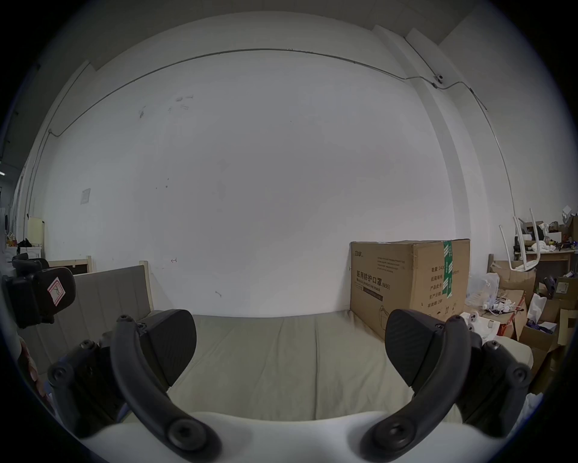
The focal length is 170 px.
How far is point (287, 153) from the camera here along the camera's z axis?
113.6 cm

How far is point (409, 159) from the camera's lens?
1.214 metres

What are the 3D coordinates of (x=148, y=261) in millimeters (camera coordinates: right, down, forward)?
(-1062, 226, 994)

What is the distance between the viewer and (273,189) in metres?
1.119

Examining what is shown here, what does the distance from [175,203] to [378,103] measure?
1.990 m

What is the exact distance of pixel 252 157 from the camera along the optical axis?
3.653ft

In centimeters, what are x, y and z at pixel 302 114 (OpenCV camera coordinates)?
(11.0, -93.1, 115.5)

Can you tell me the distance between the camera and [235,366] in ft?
1.758

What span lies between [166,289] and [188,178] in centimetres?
83.1

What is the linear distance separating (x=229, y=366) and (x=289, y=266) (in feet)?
2.330

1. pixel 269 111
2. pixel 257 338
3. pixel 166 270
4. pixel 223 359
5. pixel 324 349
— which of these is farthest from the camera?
pixel 269 111

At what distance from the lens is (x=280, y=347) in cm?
69.5

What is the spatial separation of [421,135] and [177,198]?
7.604ft

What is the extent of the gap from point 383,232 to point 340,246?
373mm

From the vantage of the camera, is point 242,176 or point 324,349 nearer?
point 324,349

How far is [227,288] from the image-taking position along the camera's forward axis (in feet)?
3.470

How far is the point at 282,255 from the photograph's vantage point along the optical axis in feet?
3.634

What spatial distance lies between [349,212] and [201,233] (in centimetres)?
102.9

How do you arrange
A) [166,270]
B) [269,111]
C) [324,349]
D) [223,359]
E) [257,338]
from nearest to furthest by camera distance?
[223,359] → [324,349] → [257,338] → [166,270] → [269,111]

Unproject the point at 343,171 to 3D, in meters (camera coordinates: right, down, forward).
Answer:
(0.404, -0.443, 1.165)

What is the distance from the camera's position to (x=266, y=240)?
3.614 ft

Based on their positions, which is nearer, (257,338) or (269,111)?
(257,338)

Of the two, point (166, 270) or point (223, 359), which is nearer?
point (223, 359)
